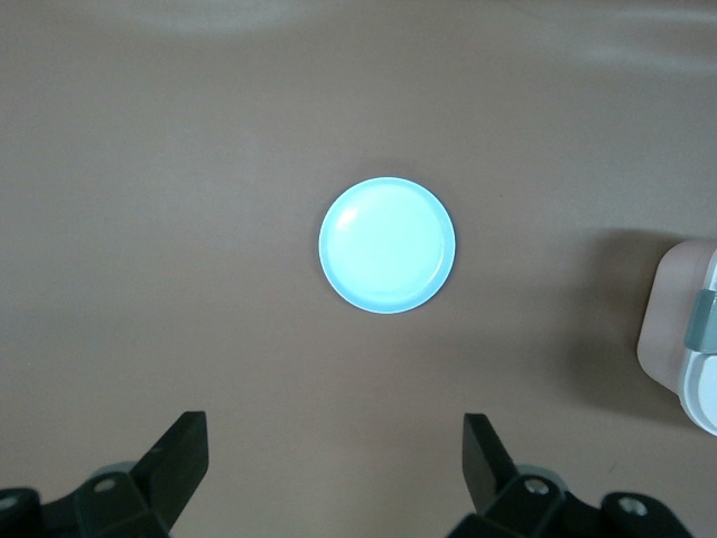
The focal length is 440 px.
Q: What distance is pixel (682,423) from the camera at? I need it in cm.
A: It's 60.7 centimetres away.
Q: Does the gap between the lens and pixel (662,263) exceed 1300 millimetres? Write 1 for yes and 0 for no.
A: 0
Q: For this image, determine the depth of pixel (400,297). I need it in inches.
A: The camera is 23.9 inches from pixel (400,297).
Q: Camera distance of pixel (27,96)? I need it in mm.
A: Estimated at 624 millimetres.
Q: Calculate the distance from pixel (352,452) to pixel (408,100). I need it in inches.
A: approx 20.0 inches
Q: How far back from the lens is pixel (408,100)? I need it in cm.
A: 59.3 centimetres, roughly.
